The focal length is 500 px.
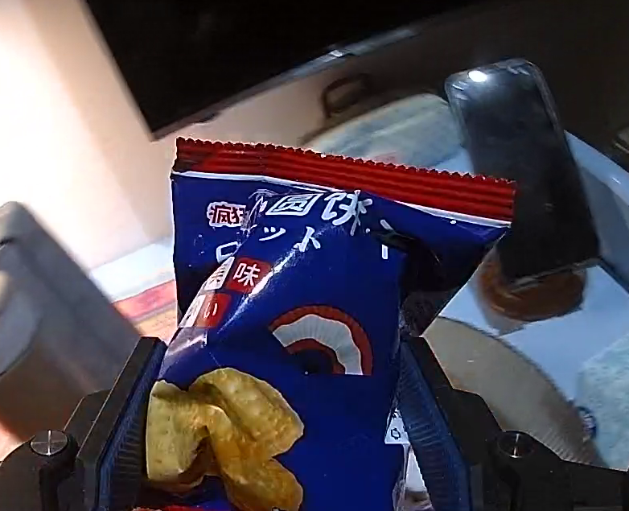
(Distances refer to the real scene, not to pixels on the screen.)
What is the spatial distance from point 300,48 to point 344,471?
433mm

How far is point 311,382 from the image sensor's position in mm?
93

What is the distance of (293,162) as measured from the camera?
11.0cm

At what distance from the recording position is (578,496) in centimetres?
6.9

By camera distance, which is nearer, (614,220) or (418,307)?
(418,307)

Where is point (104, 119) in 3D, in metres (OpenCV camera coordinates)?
(-0.251, -0.162, 0.539)

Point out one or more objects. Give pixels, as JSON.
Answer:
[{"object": "stand", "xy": [533, 298]}]

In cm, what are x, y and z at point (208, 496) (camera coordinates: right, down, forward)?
(-2.1, 5.0, 9.1)

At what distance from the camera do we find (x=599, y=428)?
23.9cm

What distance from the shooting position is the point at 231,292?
95mm

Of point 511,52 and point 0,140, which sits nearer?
point 0,140

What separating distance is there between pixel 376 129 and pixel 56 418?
0.423 metres

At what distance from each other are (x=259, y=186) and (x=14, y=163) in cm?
57.6

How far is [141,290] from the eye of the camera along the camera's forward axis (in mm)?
538

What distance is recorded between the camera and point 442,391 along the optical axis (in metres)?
0.093

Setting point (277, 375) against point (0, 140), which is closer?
point (277, 375)

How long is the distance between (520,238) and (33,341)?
1.032 feet

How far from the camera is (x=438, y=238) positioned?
10.2 centimetres
